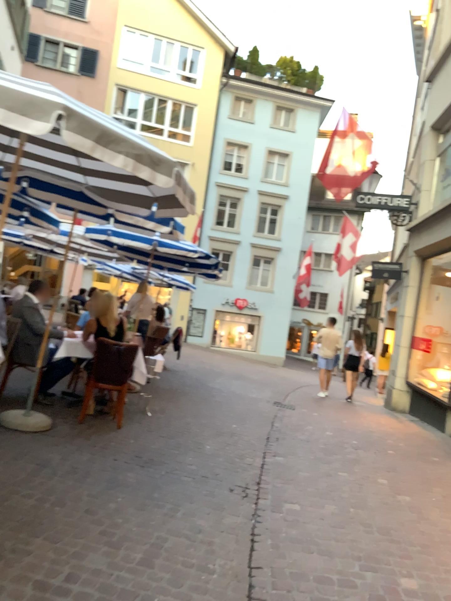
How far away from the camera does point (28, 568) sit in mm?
2357

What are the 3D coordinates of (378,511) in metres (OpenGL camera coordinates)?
(1.17, -1.66, -3.82)

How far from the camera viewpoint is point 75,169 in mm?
3598

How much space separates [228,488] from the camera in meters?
3.89

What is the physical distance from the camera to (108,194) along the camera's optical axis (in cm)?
369

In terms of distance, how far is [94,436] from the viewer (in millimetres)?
4551

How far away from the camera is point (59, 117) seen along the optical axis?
1.94 metres

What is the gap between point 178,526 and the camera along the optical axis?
3104mm

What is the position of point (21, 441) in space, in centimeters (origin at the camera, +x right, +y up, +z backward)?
(-166, -120, -410)

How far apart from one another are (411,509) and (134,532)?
228 cm

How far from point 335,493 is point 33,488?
2353 millimetres

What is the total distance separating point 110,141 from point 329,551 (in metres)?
2.66

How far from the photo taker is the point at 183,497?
11.7 ft

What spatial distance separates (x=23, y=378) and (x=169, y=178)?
3.11 metres

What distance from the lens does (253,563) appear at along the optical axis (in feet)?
9.26

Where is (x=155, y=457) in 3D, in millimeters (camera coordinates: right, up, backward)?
(-593, -1397, -4285)
